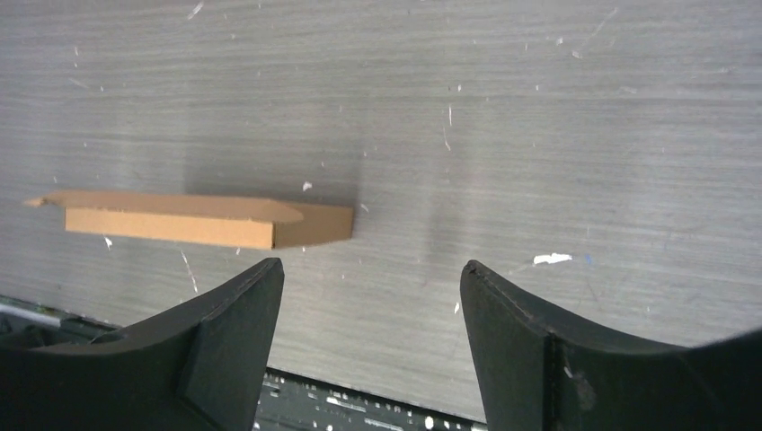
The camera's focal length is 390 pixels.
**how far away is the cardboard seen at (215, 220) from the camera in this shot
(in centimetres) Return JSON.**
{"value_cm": 26}

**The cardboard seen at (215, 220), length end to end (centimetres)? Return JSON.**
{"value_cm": 23}

